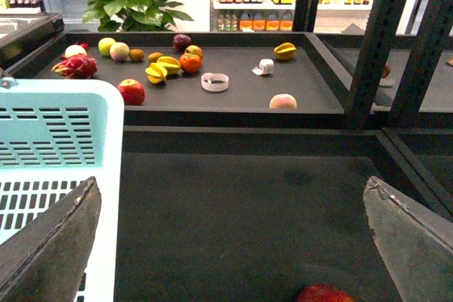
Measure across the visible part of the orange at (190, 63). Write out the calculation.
Real span ≈ 8.4 cm
Endpoints: (179, 63), (201, 63)
Span in the image = 201 − 179 = 22 px
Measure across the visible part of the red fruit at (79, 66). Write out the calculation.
Real span ≈ 14.8 cm
Endpoints: (53, 66), (96, 66)
Span in the image = 96 − 53 = 43 px
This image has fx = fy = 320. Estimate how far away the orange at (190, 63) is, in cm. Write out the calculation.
Depth = focal length × real span ÷ span in the image = 320 × 8.4 ÷ 22 = 122.2 cm
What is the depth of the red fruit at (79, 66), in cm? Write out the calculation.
Depth = focal length × real span ÷ span in the image = 320 × 14.8 ÷ 43 = 110.1 cm
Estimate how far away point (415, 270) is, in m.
0.078
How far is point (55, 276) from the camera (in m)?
0.075
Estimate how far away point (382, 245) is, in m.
0.090
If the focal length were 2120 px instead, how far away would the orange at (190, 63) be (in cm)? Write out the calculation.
Depth = focal length × real span ÷ span in the image = 2120 × 8.4 ÷ 22 = 809.5 cm
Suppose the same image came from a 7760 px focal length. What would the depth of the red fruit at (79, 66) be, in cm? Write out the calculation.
Depth = focal length × real span ÷ span in the image = 7760 × 14.8 ÷ 43 = 2670.9 cm
